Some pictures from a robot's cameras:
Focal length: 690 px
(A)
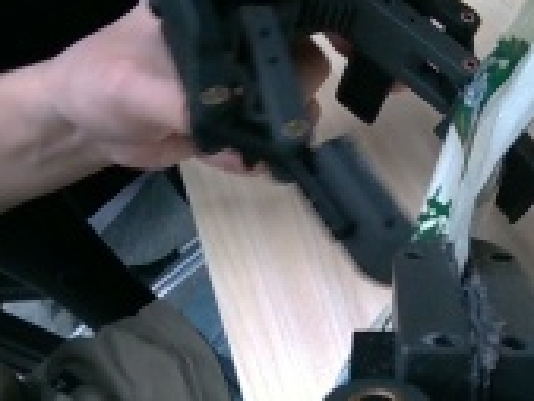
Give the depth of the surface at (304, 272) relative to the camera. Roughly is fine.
about 12 in
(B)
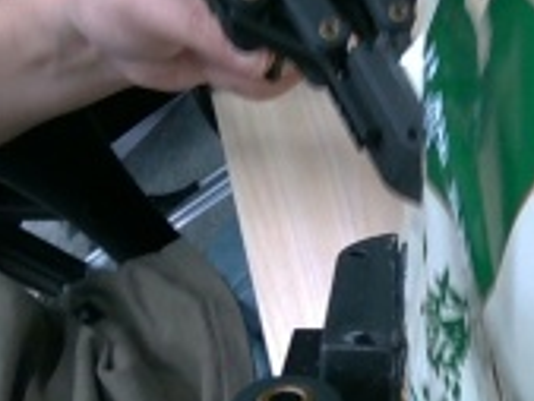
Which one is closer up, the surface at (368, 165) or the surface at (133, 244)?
the surface at (368, 165)
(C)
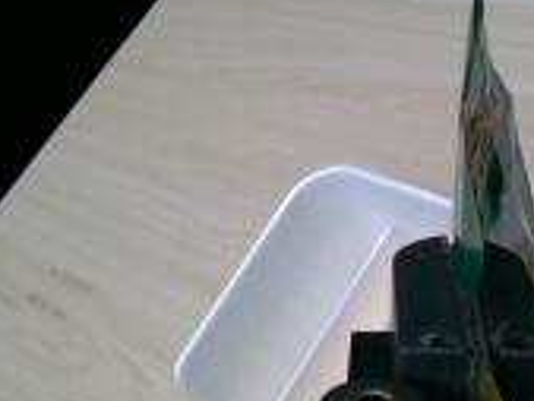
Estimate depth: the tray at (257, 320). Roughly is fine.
about 13 in
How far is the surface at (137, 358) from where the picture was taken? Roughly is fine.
about 18 in
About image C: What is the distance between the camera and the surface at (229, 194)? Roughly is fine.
about 19 in
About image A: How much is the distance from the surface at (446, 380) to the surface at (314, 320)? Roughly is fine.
about 8 in
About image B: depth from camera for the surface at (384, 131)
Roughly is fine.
about 7 in
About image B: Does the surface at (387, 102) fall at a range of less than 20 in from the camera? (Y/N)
Y
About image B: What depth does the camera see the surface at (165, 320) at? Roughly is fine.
about 17 in
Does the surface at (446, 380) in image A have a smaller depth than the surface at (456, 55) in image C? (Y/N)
Y
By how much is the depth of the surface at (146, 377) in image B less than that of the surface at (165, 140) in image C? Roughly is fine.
6 in
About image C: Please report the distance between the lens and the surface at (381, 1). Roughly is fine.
about 20 in
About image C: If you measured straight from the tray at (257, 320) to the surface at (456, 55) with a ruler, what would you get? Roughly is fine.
about 9 in
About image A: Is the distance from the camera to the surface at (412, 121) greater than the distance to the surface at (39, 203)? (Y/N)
N
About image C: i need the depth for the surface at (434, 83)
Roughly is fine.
about 17 in
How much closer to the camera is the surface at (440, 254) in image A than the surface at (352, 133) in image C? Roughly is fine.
14 in
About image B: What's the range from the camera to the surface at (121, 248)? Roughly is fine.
about 25 in
